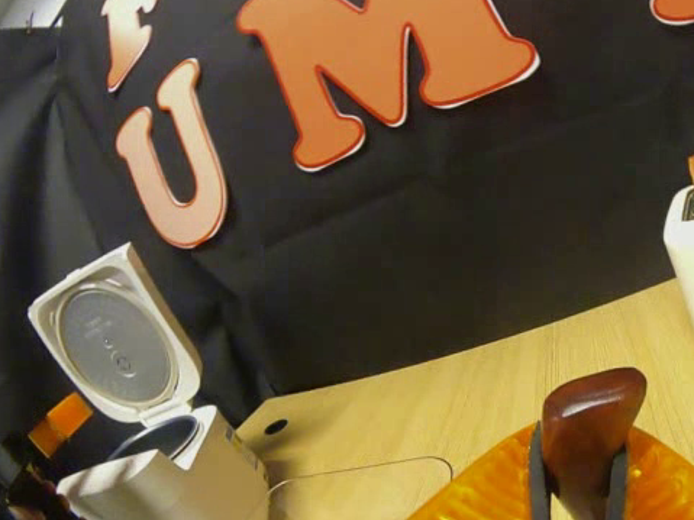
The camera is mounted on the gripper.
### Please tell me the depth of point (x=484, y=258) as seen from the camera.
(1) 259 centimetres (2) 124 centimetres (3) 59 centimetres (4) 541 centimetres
3

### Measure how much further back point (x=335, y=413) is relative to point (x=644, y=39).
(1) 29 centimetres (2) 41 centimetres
1

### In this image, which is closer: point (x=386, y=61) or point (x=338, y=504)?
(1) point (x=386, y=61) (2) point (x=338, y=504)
2

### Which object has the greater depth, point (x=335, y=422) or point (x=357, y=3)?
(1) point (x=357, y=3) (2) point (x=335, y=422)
2

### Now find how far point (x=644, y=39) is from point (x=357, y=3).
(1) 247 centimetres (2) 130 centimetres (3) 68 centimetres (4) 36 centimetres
4

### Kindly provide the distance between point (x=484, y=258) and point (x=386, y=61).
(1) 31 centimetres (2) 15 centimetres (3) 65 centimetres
1

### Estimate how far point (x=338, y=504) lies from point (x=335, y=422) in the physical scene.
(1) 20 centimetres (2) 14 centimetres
1

